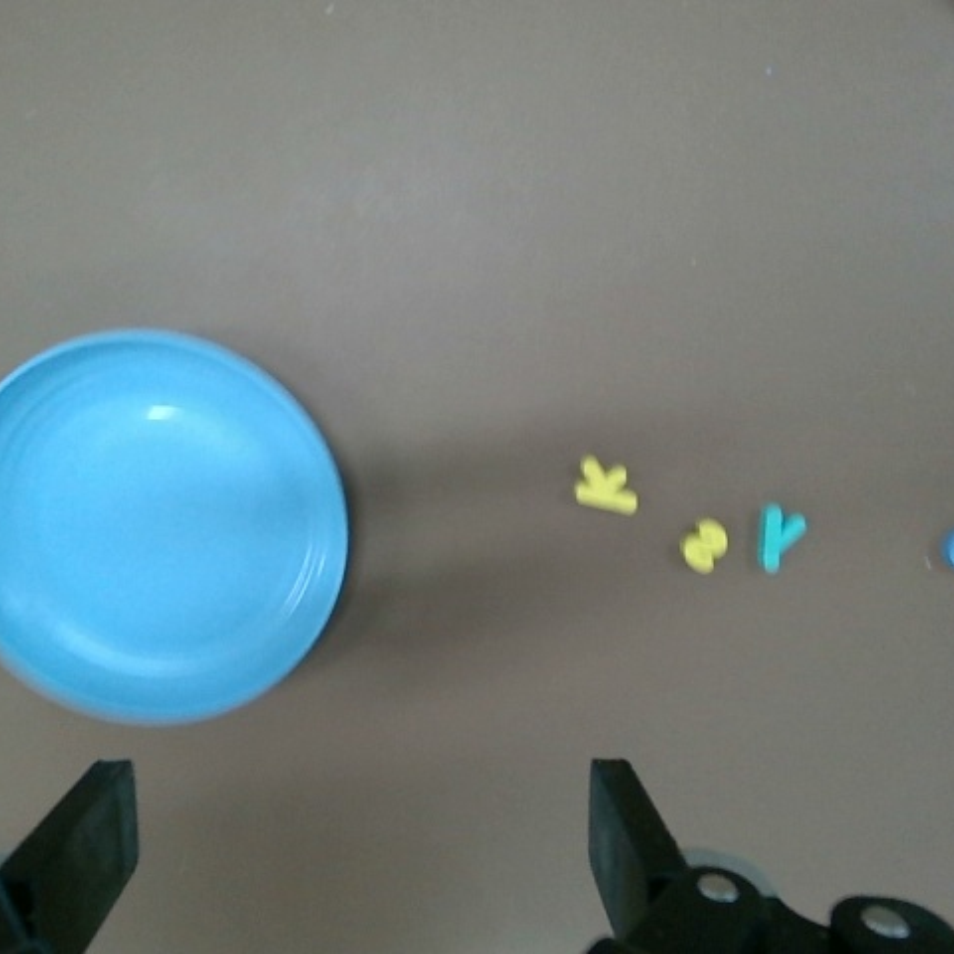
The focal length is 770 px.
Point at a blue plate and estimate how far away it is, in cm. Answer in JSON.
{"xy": [144, 537], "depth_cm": 39.6}
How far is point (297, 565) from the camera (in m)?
0.400
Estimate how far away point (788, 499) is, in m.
0.418
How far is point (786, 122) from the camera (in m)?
0.380
